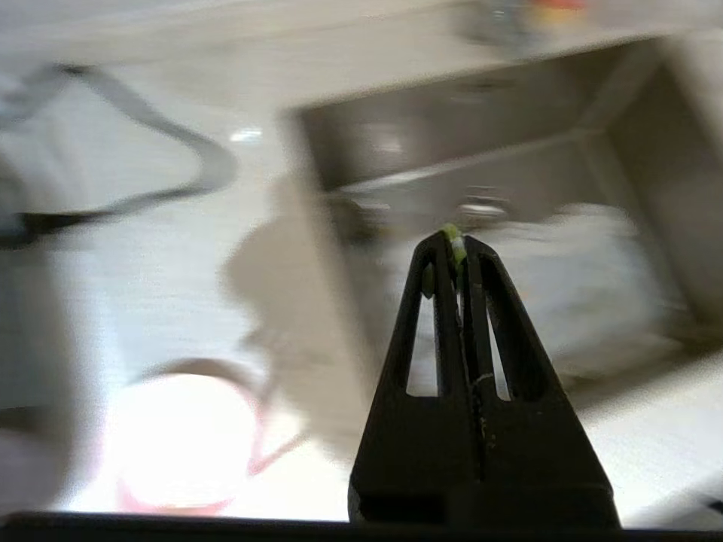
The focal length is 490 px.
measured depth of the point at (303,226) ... 48.9 cm
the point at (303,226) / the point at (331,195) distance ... 7.0 cm
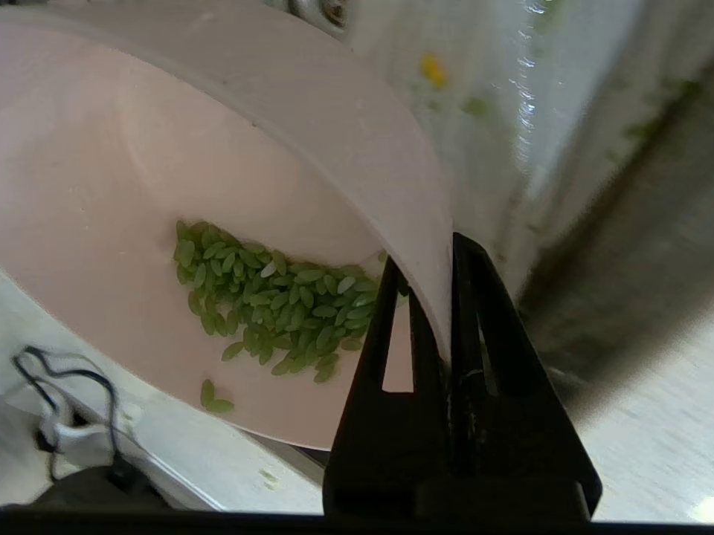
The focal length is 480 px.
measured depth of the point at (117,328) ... 16.8 cm
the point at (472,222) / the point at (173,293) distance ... 27.2 cm
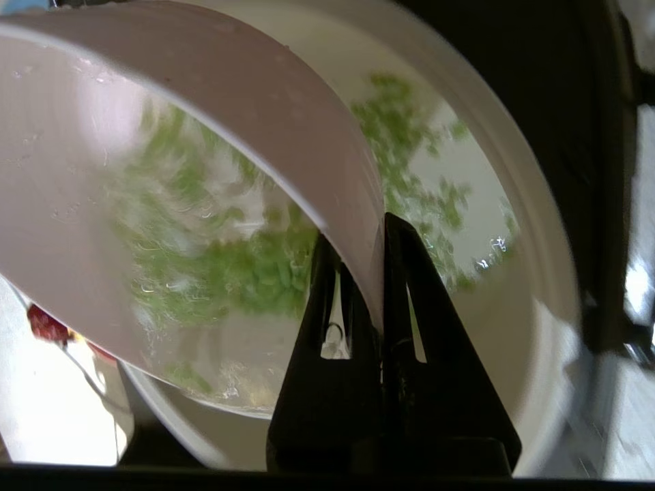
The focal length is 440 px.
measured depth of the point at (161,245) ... 17.1 cm
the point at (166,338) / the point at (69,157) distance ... 7.7 cm
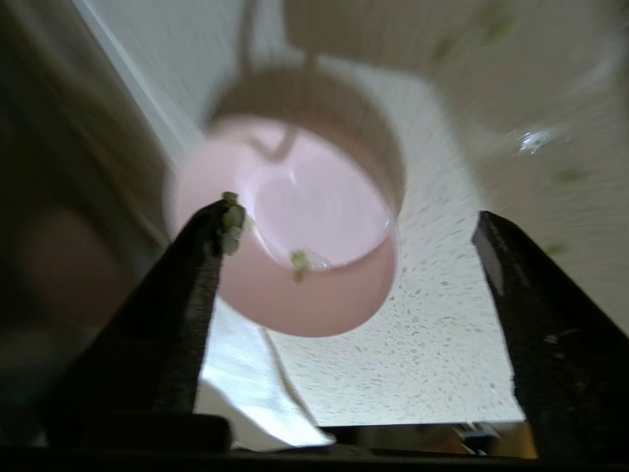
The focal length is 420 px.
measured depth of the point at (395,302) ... 25.9 cm
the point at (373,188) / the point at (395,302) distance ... 8.0 cm
